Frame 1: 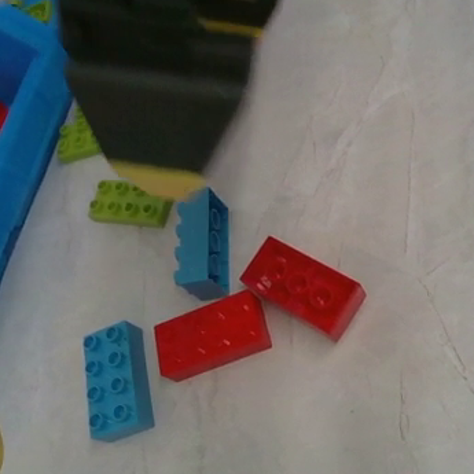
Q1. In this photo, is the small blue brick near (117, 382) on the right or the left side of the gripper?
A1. left

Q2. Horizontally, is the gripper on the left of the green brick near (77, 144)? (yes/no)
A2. no

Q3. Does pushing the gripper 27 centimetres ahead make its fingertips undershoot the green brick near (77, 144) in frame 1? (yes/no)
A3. yes

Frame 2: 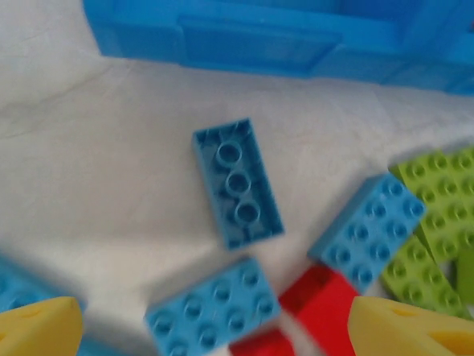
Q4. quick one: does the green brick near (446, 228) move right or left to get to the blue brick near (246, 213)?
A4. left

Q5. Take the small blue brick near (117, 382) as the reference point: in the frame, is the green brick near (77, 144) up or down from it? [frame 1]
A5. up

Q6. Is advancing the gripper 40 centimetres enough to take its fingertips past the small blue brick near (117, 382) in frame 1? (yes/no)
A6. yes

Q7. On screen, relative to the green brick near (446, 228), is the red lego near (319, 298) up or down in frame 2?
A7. down

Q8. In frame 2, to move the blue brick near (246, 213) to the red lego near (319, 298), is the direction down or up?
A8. down

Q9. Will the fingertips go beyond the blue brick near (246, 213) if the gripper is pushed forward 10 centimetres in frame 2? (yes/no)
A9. yes

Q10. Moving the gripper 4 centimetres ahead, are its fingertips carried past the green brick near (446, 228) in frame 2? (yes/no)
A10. no

